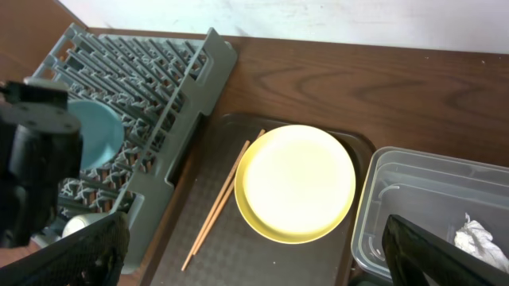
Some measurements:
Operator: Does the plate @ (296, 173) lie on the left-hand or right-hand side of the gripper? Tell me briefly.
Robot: Right, judging by the image.
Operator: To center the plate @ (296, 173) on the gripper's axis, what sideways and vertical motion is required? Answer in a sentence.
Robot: Move 6.8 cm right and 14.7 cm down.
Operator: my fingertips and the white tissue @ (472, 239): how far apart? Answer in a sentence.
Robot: It's 33.1 cm.
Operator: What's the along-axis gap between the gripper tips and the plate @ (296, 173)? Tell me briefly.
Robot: Estimated 28.4 cm.
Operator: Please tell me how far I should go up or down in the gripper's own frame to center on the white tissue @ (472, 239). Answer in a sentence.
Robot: It's 15.3 cm down.
